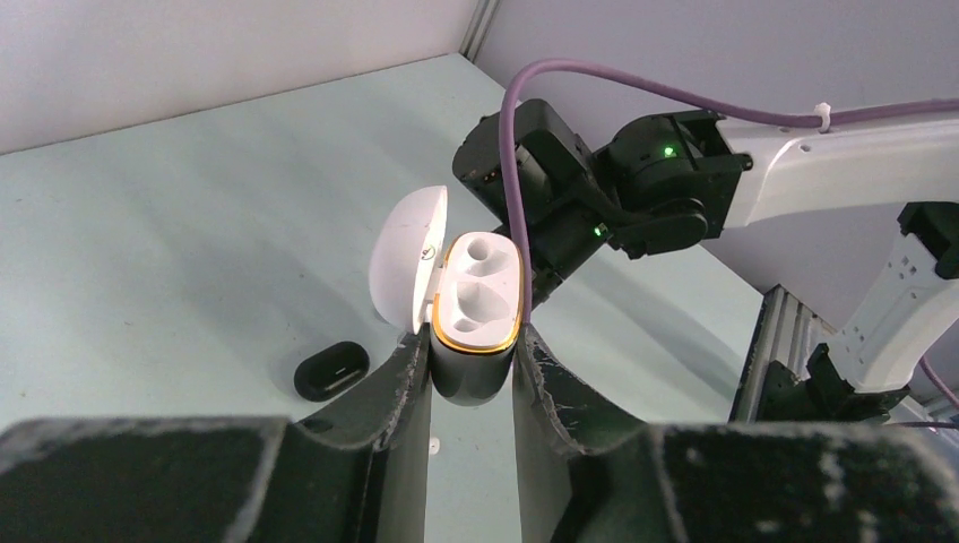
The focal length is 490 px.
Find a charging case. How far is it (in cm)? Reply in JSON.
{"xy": [457, 291], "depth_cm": 12.8}
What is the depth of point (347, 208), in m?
0.562
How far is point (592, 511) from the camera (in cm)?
5.4
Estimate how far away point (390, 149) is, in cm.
66.3
